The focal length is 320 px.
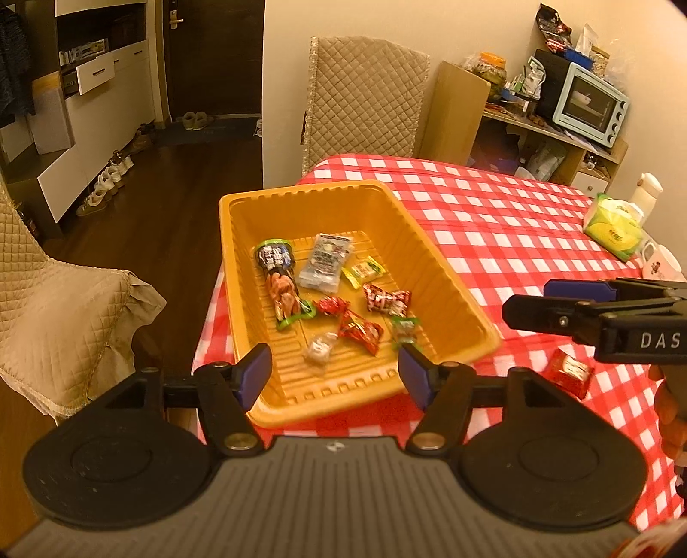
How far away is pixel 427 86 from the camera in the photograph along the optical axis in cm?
119.6

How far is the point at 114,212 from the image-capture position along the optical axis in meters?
1.594

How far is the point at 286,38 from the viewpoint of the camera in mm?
1024

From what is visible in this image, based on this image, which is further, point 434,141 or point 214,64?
point 214,64

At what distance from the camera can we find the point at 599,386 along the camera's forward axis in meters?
0.293

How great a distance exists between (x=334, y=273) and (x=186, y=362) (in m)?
0.930

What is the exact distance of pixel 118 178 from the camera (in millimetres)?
1747

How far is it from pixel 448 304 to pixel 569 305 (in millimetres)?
173

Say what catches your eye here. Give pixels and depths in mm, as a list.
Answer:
- yellow tray (434,258): 324 mm

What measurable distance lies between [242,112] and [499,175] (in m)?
2.676

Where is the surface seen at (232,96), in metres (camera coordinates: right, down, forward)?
(-0.959, -1.617, 2.536)

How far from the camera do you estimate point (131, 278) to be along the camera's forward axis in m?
0.779

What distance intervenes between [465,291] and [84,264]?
1.744 meters

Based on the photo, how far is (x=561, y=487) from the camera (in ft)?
0.122

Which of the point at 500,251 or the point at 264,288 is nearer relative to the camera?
the point at 264,288

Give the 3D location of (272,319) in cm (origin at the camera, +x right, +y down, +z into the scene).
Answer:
(-6.7, 4.9, 33.0)

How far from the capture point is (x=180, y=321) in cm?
115.4

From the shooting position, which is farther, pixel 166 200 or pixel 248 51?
pixel 248 51
